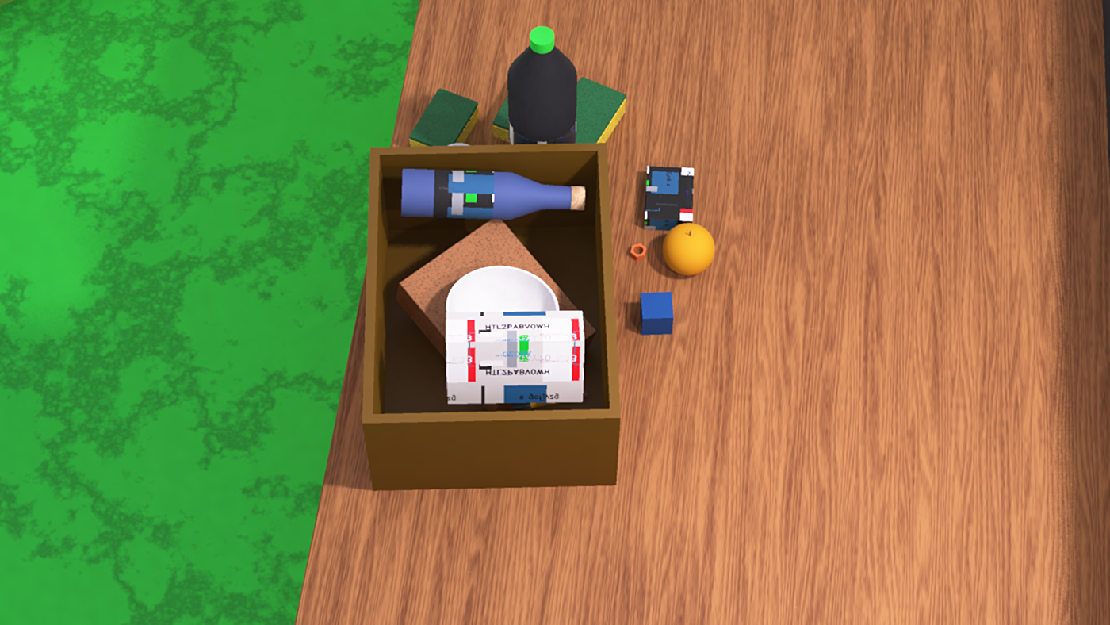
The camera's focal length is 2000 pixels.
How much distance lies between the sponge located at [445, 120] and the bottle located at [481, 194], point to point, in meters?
0.25 metres
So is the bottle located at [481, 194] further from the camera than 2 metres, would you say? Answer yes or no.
yes
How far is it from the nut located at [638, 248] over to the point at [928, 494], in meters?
0.50 metres
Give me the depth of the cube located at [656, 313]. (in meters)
2.55 metres
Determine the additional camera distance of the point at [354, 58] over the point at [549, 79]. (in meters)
1.48 metres
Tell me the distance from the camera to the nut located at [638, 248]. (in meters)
2.65 metres
